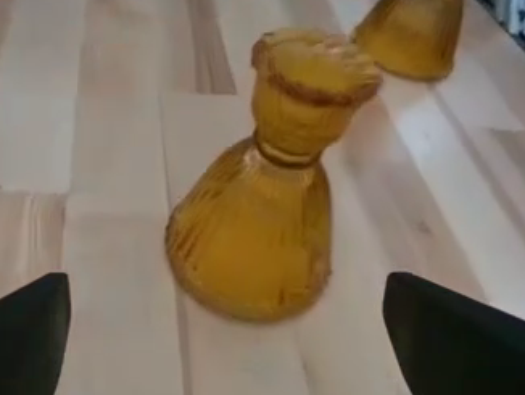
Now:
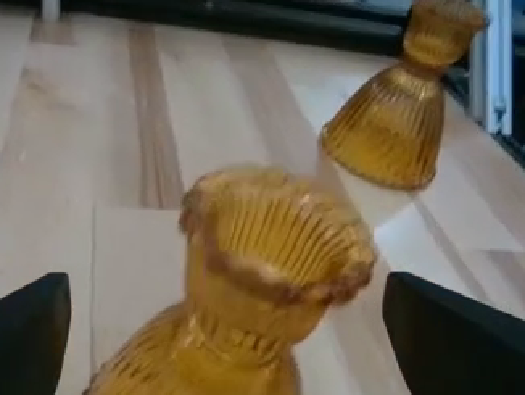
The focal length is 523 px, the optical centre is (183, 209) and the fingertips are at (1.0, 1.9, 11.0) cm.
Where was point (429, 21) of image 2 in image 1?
out of view
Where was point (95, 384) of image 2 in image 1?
[177, 210]
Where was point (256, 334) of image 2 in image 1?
[299, 137]
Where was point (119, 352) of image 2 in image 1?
[194, 186]
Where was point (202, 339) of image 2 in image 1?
[258, 157]
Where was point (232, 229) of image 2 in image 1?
[286, 65]
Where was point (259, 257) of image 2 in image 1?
[304, 78]
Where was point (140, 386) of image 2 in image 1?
[211, 201]
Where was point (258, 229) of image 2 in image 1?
[304, 66]
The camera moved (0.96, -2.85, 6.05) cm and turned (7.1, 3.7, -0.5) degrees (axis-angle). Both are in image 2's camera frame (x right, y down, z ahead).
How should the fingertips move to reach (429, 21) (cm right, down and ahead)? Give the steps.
In image 1: out of view, so can't triangulate
Depth by eye ≈ 26.7 cm
Right of the camera ≈ 12.7 cm
Down from the camera ≈ -9.7 cm
Offset = (right, down, depth) - fingertips = (12.7, -9.7, 26.7) - (1.0, 1.9, 11.0) = (11.7, -11.6, 15.7) cm
Between the fingers? no
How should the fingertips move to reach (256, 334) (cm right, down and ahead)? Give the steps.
In image 1: (299, 137)
Lens distortion: small
Corrected for the turn = (299, 137) rotated by (-7.1, -3.7, 0.5) degrees = (263, 204)
Shift in y = 204 - 334 = -130 px
Pixels from centre = 204 - 209 = -5 px
Depth = (focal length × move down - pixels from centre × move ahead) / shift = (523 × (-2.85) - (-5) × 6.05) / (-130) = (-1490.55 - (-30.25)) / (-130) = -1460.3 / (-130) = 11.2 cm
Right of the camera = (x - centre x) × depth / focal length = (256 - 183) × 11.2 / 523 = 1.6 cm
Down from the camera = (y - centre y) × depth / focal length = (334 - 209) × 11.2 / 523 = 2.7 cm
Offset = (right, down, depth) - fingertips = (1.6, 2.7, 11.2) - (1.0, 1.9, 11.0) = (0.6, 0.8, 0.2) cm
Between the fingers? yes
